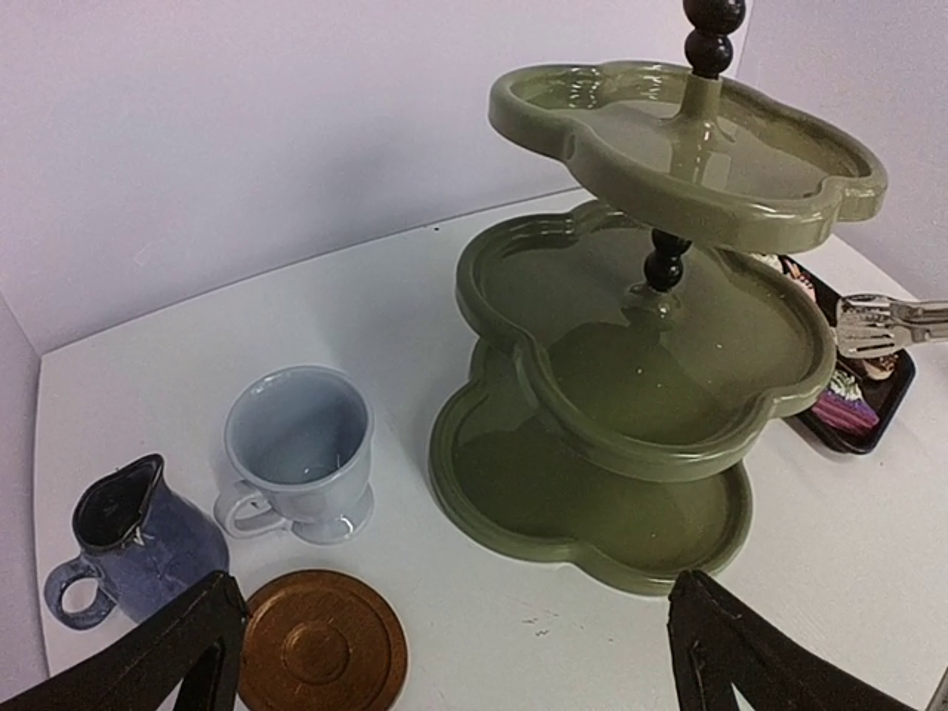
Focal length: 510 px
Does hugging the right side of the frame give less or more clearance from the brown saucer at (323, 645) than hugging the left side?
more
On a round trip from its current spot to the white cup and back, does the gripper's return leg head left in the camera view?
no
